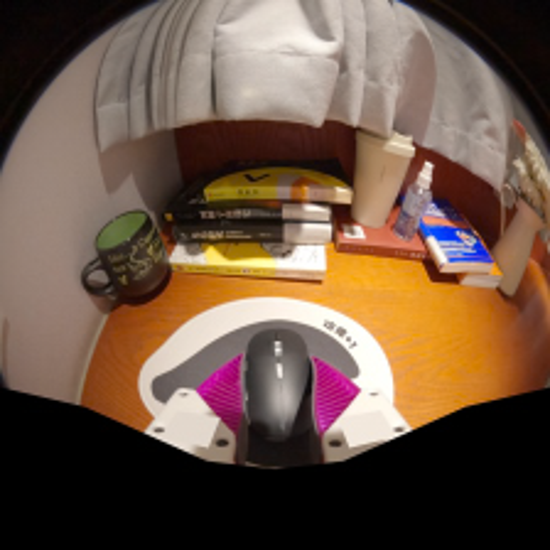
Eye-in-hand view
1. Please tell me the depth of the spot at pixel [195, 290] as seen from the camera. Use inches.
I'd estimate 10.5 in.
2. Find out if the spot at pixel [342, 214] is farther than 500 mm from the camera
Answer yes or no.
no
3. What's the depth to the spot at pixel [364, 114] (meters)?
Estimated at 0.164 m.
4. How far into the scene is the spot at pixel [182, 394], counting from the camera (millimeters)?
Somewhere near 91 mm.
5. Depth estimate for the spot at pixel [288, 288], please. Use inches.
I'd say 10.6 in.
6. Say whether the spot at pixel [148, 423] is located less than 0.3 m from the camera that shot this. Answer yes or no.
yes
